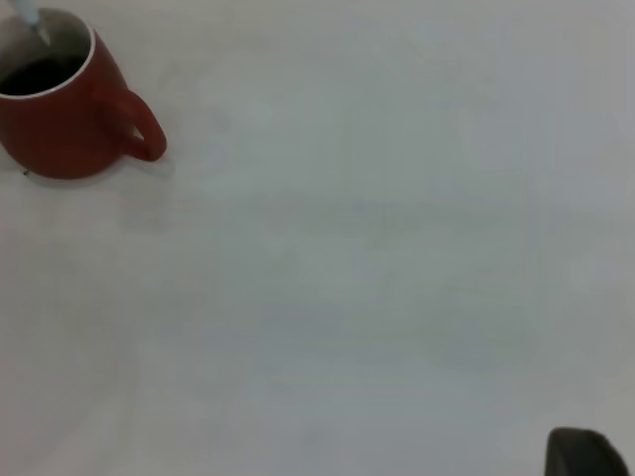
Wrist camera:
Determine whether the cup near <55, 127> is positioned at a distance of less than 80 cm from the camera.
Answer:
Yes
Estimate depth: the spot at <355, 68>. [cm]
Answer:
62.9
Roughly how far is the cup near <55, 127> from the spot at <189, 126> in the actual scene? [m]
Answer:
0.112
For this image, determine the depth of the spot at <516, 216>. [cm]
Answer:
55.3
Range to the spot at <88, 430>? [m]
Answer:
0.482
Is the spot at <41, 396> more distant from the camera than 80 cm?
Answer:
No
